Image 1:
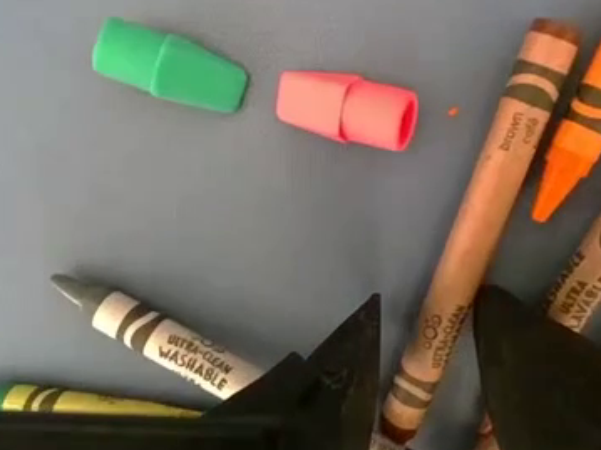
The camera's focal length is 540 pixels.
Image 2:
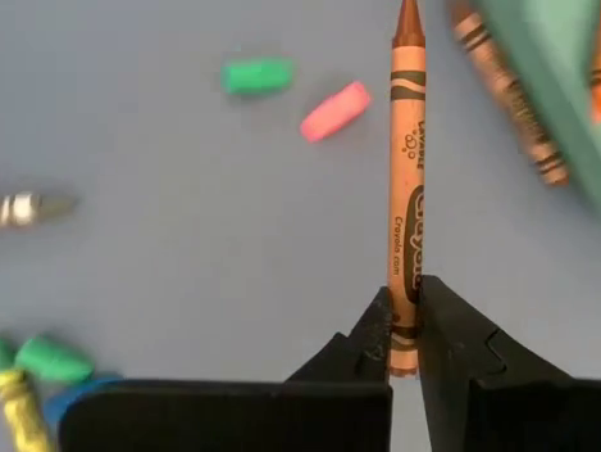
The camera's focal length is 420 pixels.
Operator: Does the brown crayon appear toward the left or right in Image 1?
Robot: right
